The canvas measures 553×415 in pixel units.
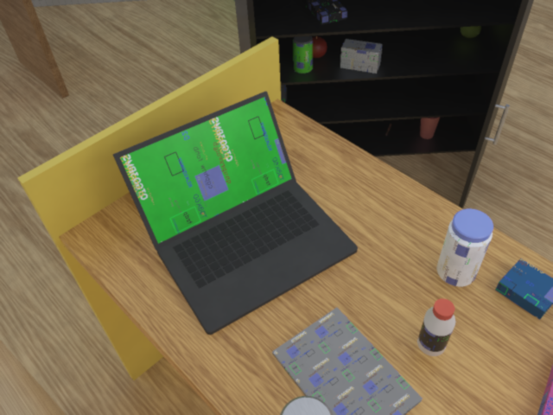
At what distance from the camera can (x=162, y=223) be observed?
3.345 feet

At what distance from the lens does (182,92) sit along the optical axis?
1.111 meters

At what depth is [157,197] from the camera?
3.300 ft

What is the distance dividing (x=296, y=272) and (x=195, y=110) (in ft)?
1.414

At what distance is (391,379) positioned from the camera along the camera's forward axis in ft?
2.748

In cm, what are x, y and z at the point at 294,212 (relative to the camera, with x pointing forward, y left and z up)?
(107.2, -3.5, -0.9)

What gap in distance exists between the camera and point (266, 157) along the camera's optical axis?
3.573ft

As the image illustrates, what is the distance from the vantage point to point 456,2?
1.820 meters

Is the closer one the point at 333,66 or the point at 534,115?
the point at 333,66

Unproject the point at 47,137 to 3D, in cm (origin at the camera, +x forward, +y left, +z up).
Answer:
(230.8, 98.3, 29.8)

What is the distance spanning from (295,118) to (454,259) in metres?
0.550

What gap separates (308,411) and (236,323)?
0.252 m

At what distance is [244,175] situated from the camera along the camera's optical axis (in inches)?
42.35

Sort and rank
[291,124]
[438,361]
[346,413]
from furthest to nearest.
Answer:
[291,124]
[438,361]
[346,413]

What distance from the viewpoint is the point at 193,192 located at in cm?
103.5

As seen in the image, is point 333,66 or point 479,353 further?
point 333,66

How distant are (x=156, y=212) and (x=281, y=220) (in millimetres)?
240
